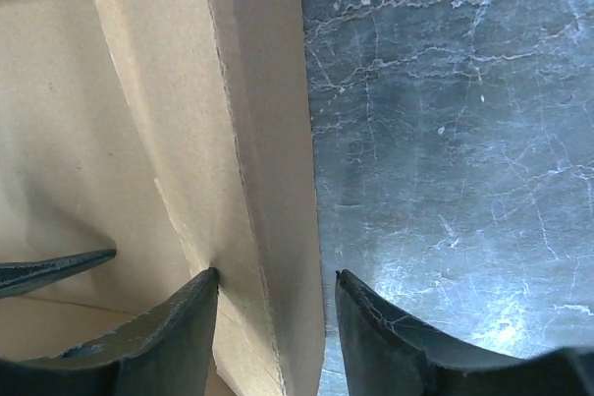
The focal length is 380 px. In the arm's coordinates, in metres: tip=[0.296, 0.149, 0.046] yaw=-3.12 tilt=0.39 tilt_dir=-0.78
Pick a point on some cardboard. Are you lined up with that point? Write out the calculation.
Cardboard: at (140, 128)
Where the gripper would land: (275, 280)
Offset right in the picture ≈ -0.068 m
Offset up in the picture ≈ 0.044 m
Picture right, in the arm's axes = (cos(yaw), sin(yaw)) = (cos(-3.12), sin(-3.12)) = (-1.000, -0.022)
Picture up, in the arm's axes = (-sin(yaw), cos(yaw)) = (0.022, -1.000)
Move = offset right * picture right + offset up * picture up = -0.068 * (-1.000, -0.022) + 0.044 * (0.022, -1.000) = (0.069, -0.043) m
Goal = tip + move = (0.296, 0.149) + (0.069, -0.043) = (0.365, 0.106) m
Distance to move = sqrt(0.069^2 + (-0.043)^2) = 0.081 m
Lined up (within 0.02 m)? 0.081 >= 0.02, so no
